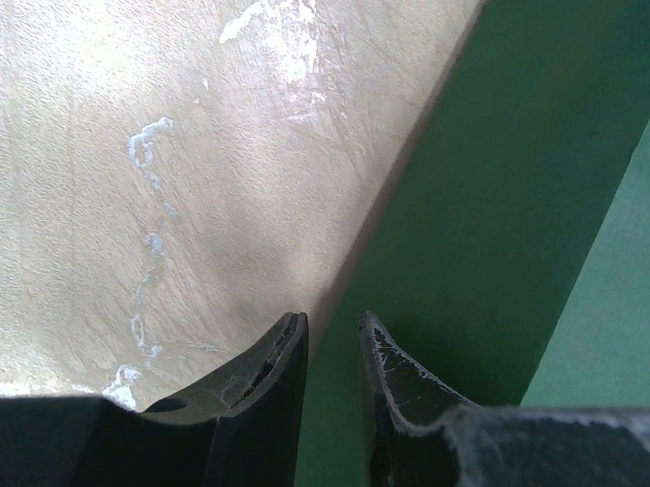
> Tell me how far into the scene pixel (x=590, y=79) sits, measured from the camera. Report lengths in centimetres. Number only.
12.4
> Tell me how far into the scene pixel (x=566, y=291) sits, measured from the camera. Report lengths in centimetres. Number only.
10.4
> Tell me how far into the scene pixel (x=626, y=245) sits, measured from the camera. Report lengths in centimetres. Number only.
10.6
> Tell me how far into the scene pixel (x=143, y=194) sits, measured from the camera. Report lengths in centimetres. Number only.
14.9
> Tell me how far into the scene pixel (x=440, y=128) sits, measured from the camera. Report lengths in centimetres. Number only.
17.7
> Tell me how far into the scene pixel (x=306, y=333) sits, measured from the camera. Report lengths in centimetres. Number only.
13.9
